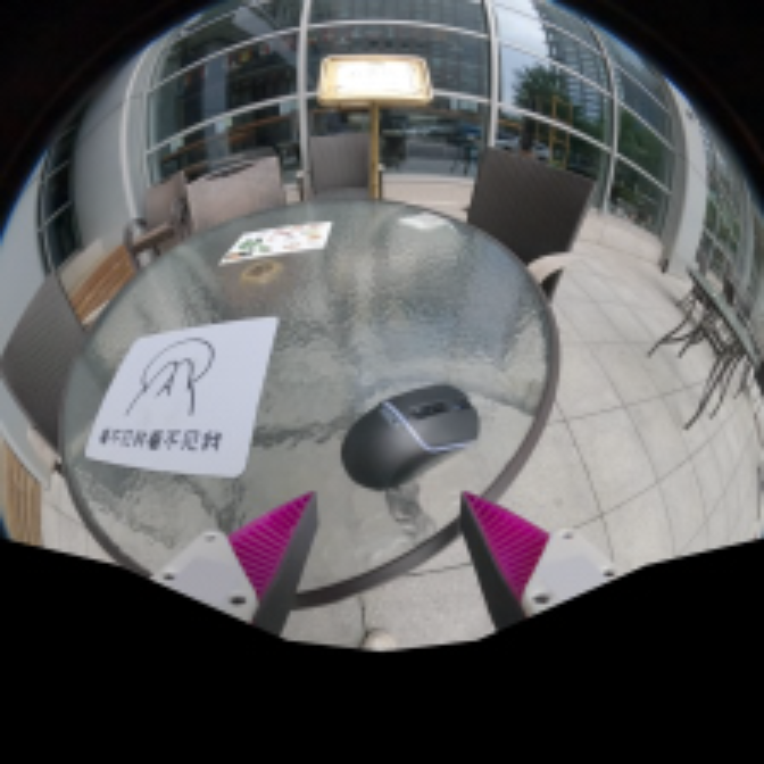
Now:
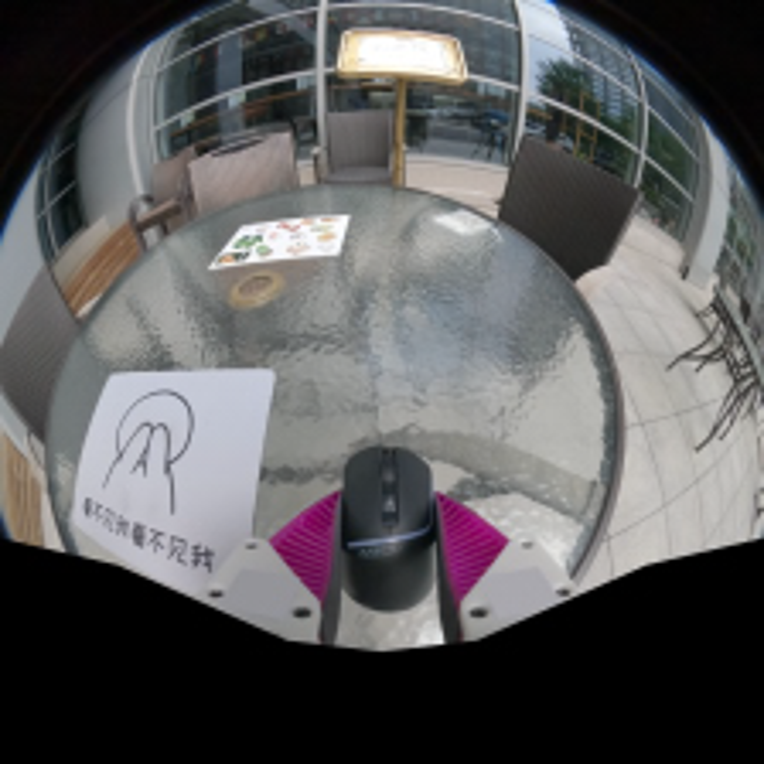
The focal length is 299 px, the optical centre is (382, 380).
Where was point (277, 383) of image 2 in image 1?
[279, 324]
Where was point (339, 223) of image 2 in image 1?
[324, 227]
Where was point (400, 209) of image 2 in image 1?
[378, 215]
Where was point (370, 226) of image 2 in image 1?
[347, 228]
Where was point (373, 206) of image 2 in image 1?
[350, 214]
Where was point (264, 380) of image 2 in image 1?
[269, 324]
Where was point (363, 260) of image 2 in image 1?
[342, 250]
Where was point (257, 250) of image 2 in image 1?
[259, 249]
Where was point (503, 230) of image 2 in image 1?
[457, 224]
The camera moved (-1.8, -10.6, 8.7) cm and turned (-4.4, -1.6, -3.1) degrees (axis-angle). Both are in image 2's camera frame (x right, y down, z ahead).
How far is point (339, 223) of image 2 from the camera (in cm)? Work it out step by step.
In image 1: (324, 227)
Lens distortion: too large to triangulate
Estimated depth ≈ 45.7 cm
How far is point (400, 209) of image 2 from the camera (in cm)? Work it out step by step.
In image 1: (378, 215)
Lens distortion: too large to triangulate
Estimated depth ≈ 49.5 cm
